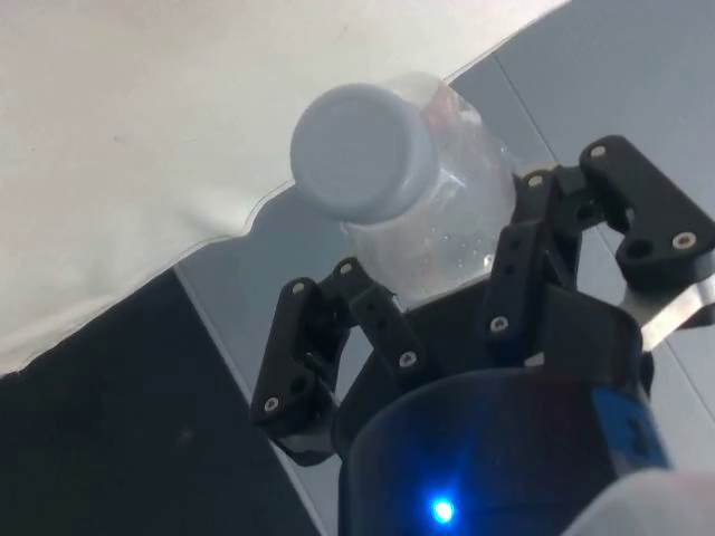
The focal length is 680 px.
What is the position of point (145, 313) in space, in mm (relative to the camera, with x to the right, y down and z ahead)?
(-413, 64, 1316)

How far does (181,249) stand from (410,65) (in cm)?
33.6

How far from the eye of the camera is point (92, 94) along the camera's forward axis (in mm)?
357

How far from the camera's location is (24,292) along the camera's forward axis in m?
0.611

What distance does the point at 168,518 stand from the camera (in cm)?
112.6

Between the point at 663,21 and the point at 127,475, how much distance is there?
3.810ft

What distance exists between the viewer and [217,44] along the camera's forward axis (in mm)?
377

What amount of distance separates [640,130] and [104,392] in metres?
1.018

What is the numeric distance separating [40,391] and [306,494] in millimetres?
608

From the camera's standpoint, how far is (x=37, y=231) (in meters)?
0.496

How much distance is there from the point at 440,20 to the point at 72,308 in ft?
1.639

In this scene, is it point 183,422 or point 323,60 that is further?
point 183,422

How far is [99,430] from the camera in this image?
1.095 m

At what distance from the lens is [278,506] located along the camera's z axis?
135.5 cm

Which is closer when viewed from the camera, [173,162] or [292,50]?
[292,50]

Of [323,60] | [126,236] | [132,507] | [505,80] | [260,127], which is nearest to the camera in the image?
[323,60]

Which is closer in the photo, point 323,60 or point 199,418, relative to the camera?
point 323,60

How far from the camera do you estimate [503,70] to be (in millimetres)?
1251

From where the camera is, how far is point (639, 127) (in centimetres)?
119.2

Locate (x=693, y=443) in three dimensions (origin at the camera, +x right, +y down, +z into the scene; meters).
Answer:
(0.604, 0.297, 1.242)

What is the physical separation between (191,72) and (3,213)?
15.8cm

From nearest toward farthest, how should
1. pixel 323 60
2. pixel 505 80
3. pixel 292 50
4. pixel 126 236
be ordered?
pixel 292 50 < pixel 323 60 < pixel 126 236 < pixel 505 80

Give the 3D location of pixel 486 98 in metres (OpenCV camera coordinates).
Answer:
(0.235, -0.337, 1.267)
